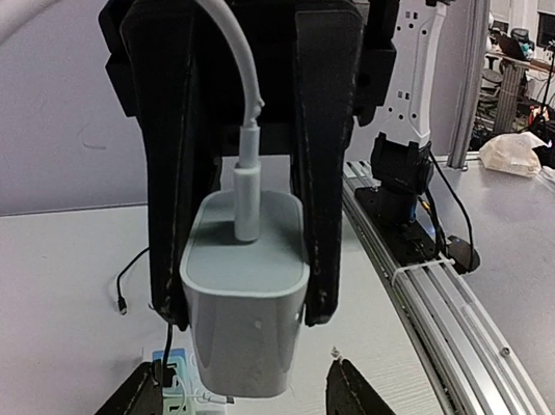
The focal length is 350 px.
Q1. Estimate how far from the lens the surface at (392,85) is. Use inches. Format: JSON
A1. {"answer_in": 17}

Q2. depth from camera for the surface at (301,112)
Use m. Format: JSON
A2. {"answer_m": 0.08}

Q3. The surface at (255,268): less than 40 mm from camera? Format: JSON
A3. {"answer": false}

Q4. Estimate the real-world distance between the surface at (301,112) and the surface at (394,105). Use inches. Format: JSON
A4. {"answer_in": 16}

